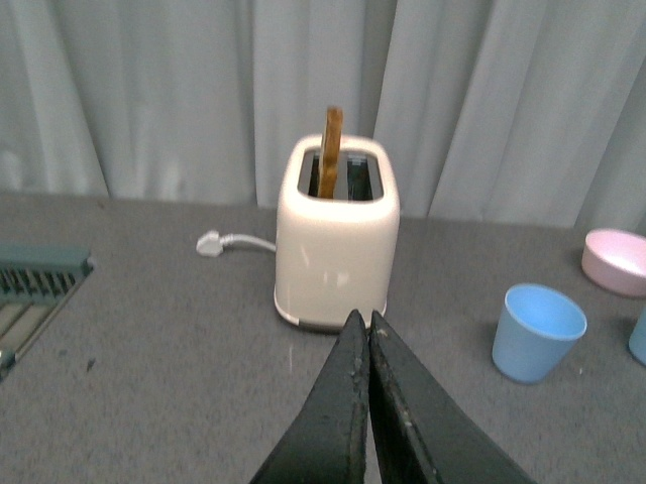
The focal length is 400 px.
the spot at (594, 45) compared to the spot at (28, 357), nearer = spot at (28, 357)
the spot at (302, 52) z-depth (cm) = 58.6
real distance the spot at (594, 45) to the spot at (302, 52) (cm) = 40.9
